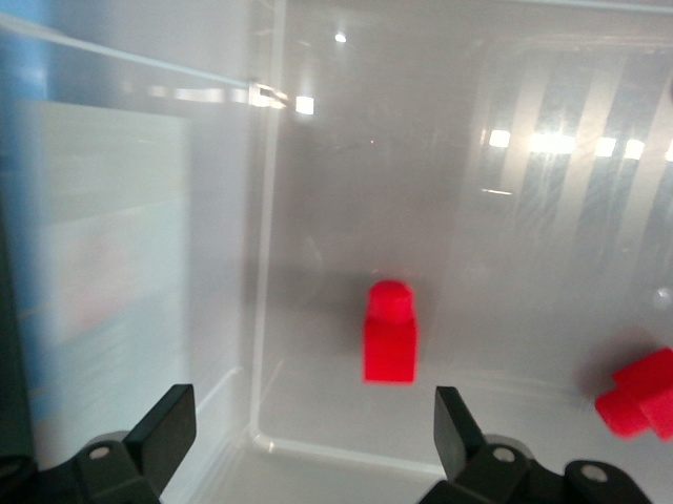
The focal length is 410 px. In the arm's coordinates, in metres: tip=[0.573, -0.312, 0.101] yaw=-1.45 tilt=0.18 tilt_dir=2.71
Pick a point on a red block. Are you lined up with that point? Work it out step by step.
Red block: pixel (390, 335)
Where the gripper would land: (339, 312)
Error right in the picture ≈ 0.032 m
Error up in the picture ≈ 0.001 m
Picture right, in the arm's axes = (cos(yaw), sin(yaw)) = (cos(-1.45), sin(-1.45)) = (0.121, -0.993)
Picture up, in the arm's axes = (-sin(yaw), cos(yaw)) = (0.993, 0.121)
Move = error right × picture right + error up × picture up = 0.032 × (0.121, -0.993) + 0.001 × (0.993, 0.121) = (0.005, -0.032) m
Target = tip + move = (0.573, -0.312) + (0.005, -0.032) = (0.578, -0.344) m
Length of the move = √(0.005² + (-0.032)²) = 0.032 m
Lined up (within 0.02 m)? 0.032 ≥ 0.02, so no
